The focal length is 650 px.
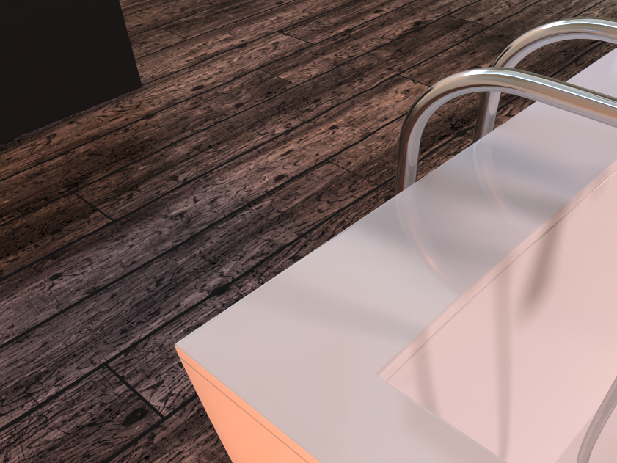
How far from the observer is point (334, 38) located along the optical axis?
106 inches

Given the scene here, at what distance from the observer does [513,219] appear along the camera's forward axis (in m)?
0.64

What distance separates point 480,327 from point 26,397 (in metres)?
1.07

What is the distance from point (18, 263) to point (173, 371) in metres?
0.57

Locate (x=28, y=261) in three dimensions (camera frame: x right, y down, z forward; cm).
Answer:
(-71, 8, 167)

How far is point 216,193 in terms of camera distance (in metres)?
1.86

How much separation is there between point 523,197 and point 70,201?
1488mm

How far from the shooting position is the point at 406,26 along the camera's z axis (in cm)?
276

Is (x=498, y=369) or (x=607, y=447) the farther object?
(x=607, y=447)

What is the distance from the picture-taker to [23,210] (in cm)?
183

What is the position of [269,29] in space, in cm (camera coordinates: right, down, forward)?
(-16, -85, 278)

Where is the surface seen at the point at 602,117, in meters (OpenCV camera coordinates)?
(0.23, -0.09, 0.51)

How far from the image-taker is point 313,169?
76.1 inches

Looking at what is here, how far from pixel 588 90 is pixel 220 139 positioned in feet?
5.45

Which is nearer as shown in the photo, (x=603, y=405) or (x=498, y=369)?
(x=603, y=405)

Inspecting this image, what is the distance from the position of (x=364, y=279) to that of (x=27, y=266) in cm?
131

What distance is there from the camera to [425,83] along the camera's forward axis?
2.34 meters

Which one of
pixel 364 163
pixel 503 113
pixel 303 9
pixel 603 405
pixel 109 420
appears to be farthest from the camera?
pixel 303 9

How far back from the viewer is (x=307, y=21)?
9.30ft

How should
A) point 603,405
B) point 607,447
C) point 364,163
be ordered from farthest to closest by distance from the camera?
point 364,163 → point 607,447 → point 603,405

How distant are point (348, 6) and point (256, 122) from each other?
1.08 metres

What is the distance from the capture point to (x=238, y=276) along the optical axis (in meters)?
1.59

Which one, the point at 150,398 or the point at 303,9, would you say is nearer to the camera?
the point at 150,398
